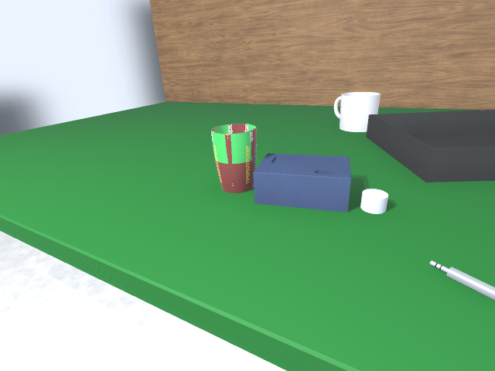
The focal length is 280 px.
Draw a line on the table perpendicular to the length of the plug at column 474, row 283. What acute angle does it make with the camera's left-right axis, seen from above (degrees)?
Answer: 33
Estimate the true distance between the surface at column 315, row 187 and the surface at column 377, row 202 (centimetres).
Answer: 7
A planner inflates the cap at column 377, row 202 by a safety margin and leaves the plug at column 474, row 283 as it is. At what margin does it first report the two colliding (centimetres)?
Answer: 9
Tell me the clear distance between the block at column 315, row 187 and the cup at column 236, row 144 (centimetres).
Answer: 1
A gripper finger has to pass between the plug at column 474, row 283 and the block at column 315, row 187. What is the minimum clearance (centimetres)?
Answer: 10
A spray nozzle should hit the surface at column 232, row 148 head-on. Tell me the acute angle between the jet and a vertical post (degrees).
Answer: 88
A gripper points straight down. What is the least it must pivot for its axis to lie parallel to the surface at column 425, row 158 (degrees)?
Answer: 0
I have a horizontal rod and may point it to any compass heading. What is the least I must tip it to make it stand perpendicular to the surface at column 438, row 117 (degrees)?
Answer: 0
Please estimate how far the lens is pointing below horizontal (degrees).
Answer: 24
